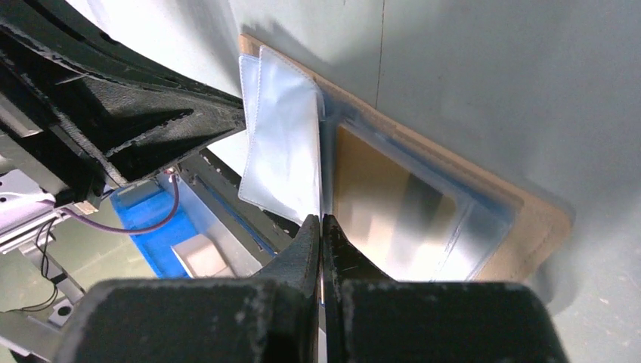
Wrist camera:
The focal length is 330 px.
How far away from the viewer does the spot at 561,132 sit? (in cm)
About 7.7 cm from the camera.
For the log: distance between the spot at 561,132 and the spot at 336,211? (in cm)
10.6 cm
How far from the camera would you say the spot at 478,264 is? (in cm)
Roughly 11.4 cm.
How far off is the spot at 88,182 from whoever took this picture? (in cm)
I'd say 16.5 cm.
the depth at the spot at 159,131? (in cm)
Depth: 17.5 cm.
